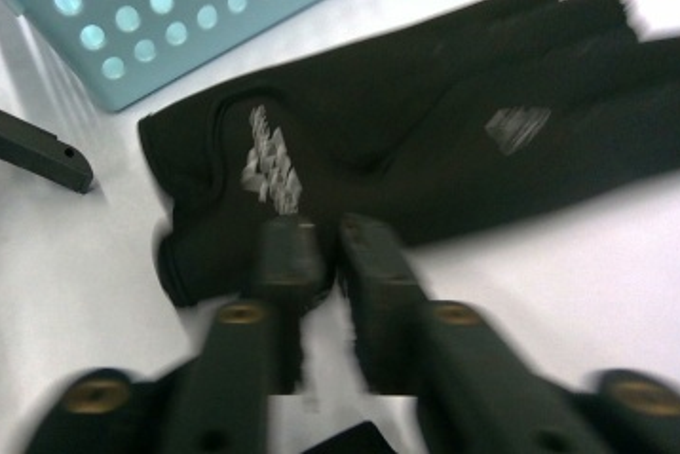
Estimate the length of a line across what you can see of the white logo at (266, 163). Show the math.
Physical size ≈ 1.5 cm
Edges: (244, 171), (287, 156)
Size in the image = √((287 - 244)² + (171 - 156)²) = 46 px
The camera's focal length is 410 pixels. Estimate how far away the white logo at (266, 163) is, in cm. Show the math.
Depth = focal length · physical size / size in the image = 410 · 1.5 / 46 = 13.4 cm
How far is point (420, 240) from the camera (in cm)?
11.9
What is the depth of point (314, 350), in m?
0.128
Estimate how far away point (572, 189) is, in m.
0.116
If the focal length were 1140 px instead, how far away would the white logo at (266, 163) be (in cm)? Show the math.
Depth = focal length · physical size / size in the image = 1140 · 1.5 / 46 = 37.2 cm
